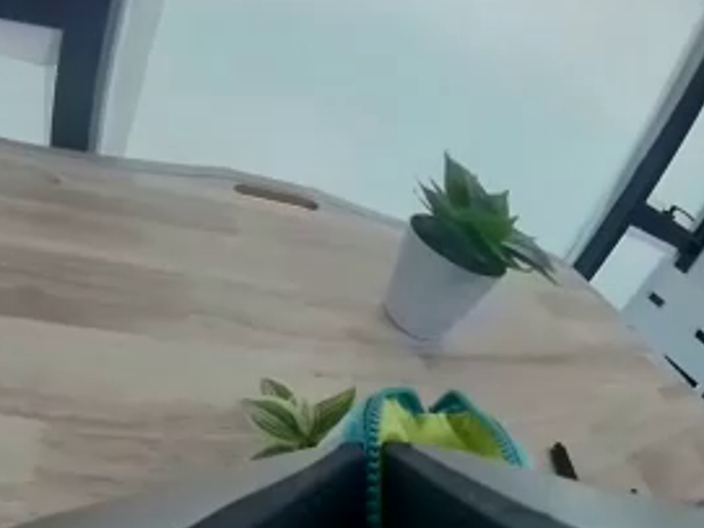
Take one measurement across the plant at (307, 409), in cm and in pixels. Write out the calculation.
Real size ≈ 5.1 cm
Edge pixels: (253, 420), (353, 401)
Size in the image = sqrt((353 - 253)^2 + (420 - 401)^2) = 102 px
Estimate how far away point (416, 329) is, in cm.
38.3
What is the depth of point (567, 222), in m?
1.353
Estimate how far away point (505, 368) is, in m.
0.409
